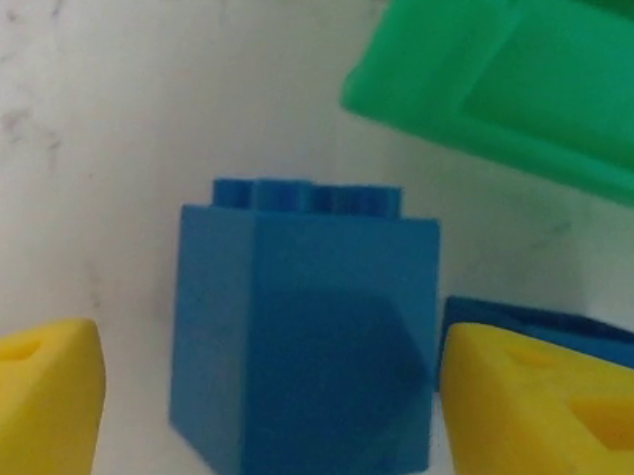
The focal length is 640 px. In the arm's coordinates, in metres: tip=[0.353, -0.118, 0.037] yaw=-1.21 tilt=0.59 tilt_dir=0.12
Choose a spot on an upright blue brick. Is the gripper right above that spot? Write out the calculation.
Upright blue brick: pixel (304, 338)
Going straight down, the gripper lands at: (273, 354)
Error right in the image ≈ 0.004 m
Error up in the image ≈ 0.004 m
Image right, in the arm's axes = (cos(yaw), sin(yaw)) = (cos(-1.21), sin(-1.21)) = (0.353, -0.936)
Image up, in the arm's axes = (-sin(yaw), cos(yaw)) = (0.936, 0.353)
Move = error right · image right + error up · image up = 0.004 · (0.353, -0.936) + 0.004 · (0.936, 0.353) = (0.005, -0.002) m
New position = tip + move = (0.353, -0.118) + (0.005, -0.002) = (0.358, -0.120) m
Length of the move = √(0.005² + (-0.002)²) = 0.005 m
Lined up (within 0.02 m)? 0.005 < 0.02, so yes
